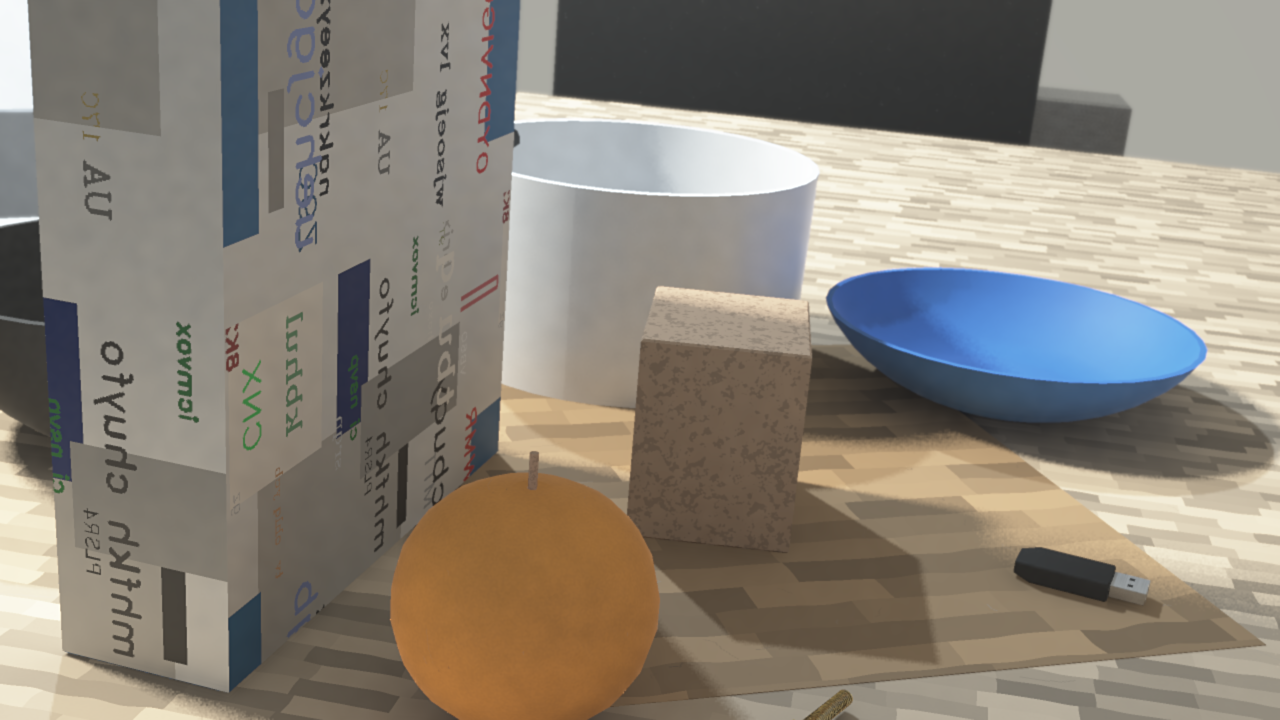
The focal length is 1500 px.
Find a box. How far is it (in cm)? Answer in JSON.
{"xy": [720, 418], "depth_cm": 51.0}
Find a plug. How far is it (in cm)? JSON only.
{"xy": [1079, 575], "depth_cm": 50.9}
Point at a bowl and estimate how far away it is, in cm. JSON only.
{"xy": [1013, 342], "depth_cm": 75.5}
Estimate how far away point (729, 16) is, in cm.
177.9
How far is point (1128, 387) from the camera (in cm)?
62.3
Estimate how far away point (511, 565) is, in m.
0.375
